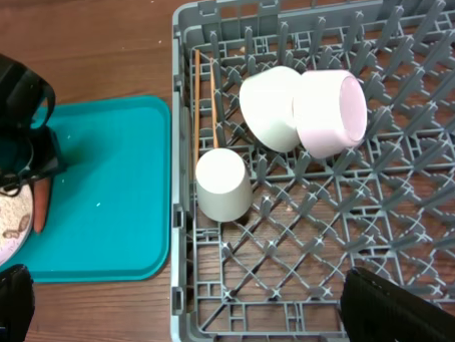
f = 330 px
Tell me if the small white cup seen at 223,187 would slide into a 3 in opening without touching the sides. yep
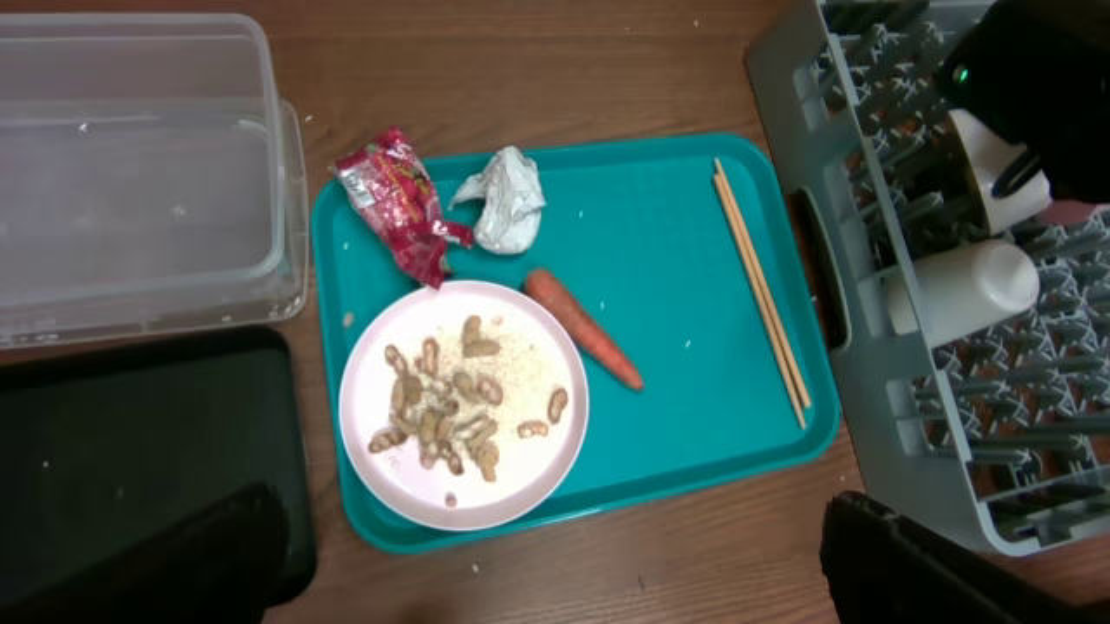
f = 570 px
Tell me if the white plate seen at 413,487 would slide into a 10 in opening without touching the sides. yep
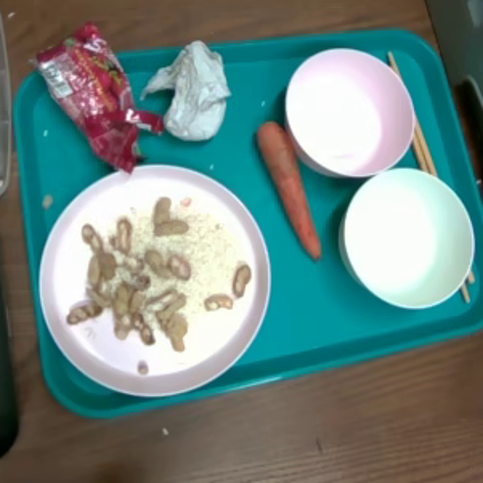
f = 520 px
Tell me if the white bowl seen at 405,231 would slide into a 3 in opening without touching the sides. nope
